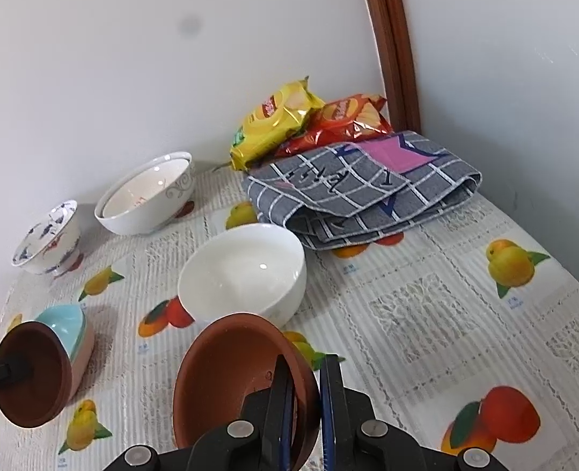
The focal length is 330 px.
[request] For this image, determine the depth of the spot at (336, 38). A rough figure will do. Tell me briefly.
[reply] It's 0.58 meters away.
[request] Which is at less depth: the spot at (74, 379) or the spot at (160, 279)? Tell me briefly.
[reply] The spot at (74, 379) is closest.
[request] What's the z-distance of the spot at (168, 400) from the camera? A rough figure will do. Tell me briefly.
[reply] Roughly 0.27 meters from the viewpoint.
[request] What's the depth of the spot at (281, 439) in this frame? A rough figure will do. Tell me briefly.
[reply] 0.07 meters, roughly.
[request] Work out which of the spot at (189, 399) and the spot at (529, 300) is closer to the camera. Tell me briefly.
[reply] Should be the spot at (189, 399).
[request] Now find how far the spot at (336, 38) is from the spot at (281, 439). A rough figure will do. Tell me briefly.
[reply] Around 0.69 meters.
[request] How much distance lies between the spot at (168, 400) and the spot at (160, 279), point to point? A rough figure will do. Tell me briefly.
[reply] approx 0.18 meters
